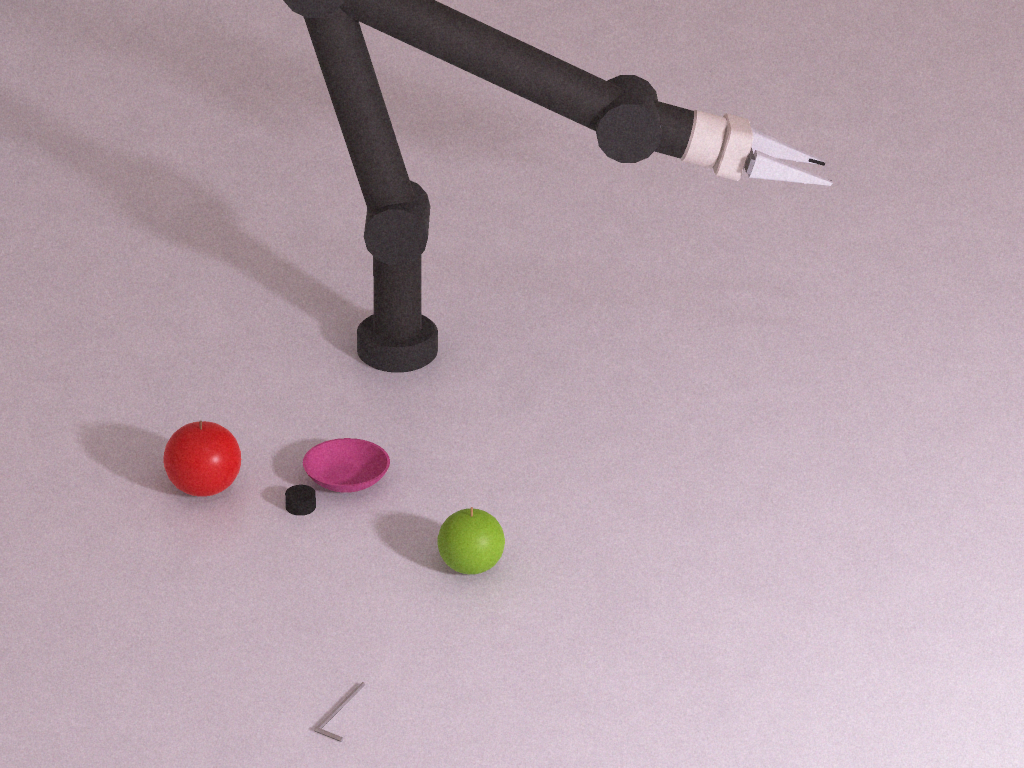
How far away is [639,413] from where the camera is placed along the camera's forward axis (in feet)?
9.19

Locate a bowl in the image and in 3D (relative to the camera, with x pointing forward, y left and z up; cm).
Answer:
(346, 464), at (268.8, 18.5, -9.0)

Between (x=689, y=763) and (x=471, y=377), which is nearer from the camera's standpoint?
(x=689, y=763)

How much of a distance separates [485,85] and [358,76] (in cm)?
89.6

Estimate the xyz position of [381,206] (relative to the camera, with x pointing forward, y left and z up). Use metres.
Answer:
(2.770, 0.150, 0.204)

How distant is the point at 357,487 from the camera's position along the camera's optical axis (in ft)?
8.60

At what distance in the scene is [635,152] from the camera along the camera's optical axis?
272.3 cm

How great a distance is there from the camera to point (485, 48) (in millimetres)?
2672

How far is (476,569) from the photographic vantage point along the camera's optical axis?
2498 mm

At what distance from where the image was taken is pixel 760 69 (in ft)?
11.95

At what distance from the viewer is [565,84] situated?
8.846 ft

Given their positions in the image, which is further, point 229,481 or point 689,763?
point 229,481

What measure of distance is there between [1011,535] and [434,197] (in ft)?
3.29

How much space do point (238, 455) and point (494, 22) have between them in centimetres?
134.6

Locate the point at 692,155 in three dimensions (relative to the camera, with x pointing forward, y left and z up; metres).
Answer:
(2.736, -0.205, 0.259)

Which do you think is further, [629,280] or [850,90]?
[850,90]

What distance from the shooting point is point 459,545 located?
97.87 inches

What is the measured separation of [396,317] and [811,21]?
1238 mm
